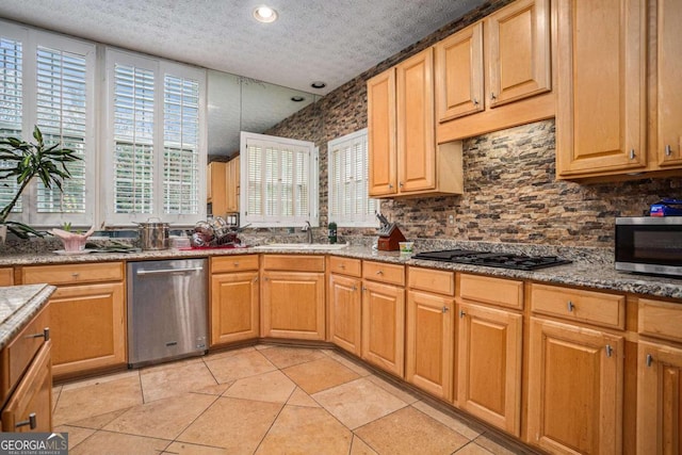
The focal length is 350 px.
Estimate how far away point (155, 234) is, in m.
3.121
